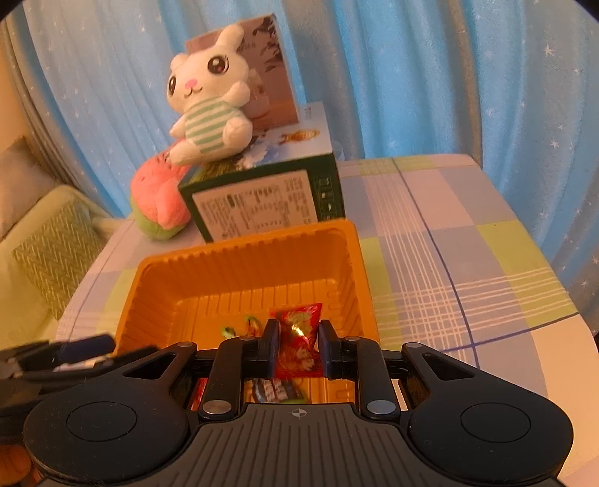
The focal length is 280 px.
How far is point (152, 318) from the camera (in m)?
0.304
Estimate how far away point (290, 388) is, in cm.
23.6
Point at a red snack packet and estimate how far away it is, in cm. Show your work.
Position in the image: (298, 337)
Edge pixels: (296, 306), (301, 378)
Apparent size = √((301 − 296)² + (378 − 306)²) = 72 px
Physical size ≈ 3.7 cm
Distance = focal length × physical size / apparent size = 280 × 3.7 / 72 = 14.4 cm
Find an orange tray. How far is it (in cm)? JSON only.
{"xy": [239, 263], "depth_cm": 31.2}
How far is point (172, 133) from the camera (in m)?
0.320
